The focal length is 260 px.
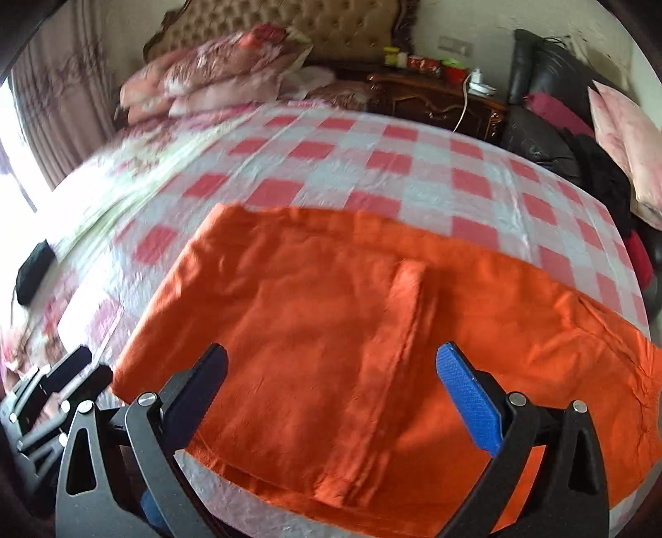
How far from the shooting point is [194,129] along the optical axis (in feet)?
2.68

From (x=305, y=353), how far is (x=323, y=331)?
21mm

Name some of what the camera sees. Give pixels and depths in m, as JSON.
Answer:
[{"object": "red-and-white checked cover", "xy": [372, 166], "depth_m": 0.322}, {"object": "narrow folded strip", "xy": [397, 331], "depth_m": 0.178}, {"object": "wooden nightstand", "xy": [434, 99], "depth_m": 0.771}]

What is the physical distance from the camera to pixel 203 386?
84 mm

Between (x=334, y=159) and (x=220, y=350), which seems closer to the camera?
(x=220, y=350)

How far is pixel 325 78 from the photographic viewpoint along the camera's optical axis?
3.373 ft

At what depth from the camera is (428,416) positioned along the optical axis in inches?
5.76

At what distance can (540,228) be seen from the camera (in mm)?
251

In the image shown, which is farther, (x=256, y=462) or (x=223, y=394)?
(x=223, y=394)

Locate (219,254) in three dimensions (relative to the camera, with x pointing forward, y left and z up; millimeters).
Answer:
(221, 105, 19)

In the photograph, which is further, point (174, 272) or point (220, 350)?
point (174, 272)

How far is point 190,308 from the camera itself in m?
0.19

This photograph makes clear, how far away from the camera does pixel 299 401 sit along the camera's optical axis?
159 millimetres

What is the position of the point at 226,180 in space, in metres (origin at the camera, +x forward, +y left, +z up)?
(0.325, 0.151, 0.135)

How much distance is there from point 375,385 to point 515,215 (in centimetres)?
27.6

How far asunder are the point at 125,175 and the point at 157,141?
258 millimetres

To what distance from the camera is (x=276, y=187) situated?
303 millimetres

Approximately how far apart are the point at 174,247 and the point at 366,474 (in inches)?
11.47
